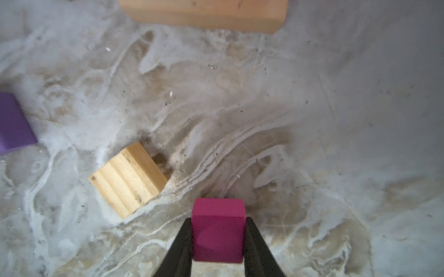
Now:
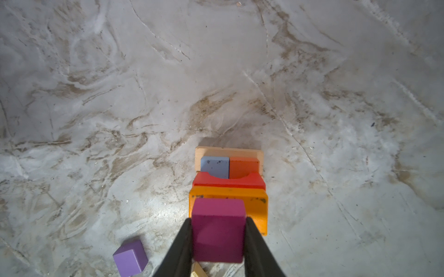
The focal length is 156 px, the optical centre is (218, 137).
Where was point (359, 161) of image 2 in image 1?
out of view
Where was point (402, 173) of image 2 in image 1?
out of view
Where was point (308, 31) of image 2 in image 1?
out of view
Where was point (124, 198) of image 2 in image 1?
out of view
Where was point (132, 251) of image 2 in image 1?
out of view
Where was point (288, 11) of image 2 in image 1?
out of view
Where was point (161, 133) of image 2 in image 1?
out of view
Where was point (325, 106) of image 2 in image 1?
out of view
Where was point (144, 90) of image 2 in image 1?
out of view
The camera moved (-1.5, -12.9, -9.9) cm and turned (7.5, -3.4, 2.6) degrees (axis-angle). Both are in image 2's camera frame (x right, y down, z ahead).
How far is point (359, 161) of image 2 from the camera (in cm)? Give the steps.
Match in image 1: out of view, so can't triangulate
Depth ~ 17.5 cm
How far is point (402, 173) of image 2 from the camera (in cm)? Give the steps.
Match in image 1: out of view, so can't triangulate
Depth ~ 17.3 cm
